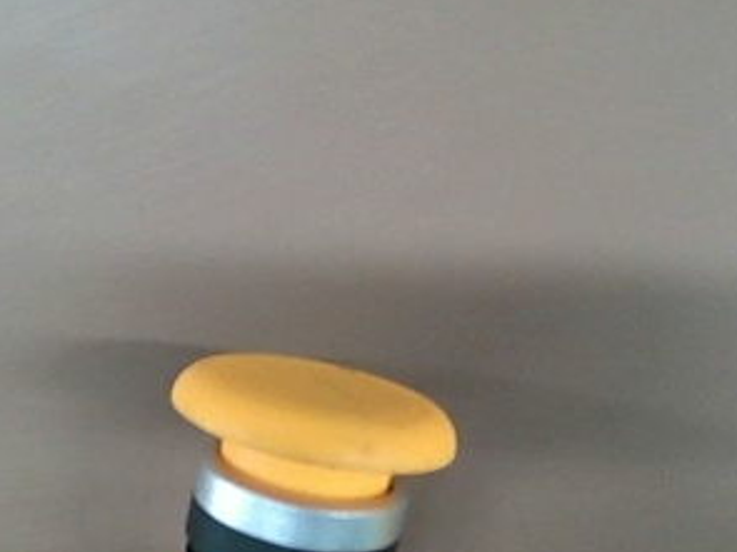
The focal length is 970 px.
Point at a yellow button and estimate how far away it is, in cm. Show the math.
Pixel: (323, 433)
Edges: (173, 403), (449, 458)
Apparent size = √((449 − 173)² + (458 − 403)²) = 281 px
Actual size ≈ 3.6 cm
Depth = focal length × actual size / apparent size = 970 × 3.6 / 281 = 12.4 cm
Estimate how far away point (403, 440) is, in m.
0.12
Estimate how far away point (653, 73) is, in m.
0.16
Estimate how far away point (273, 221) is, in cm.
16.1
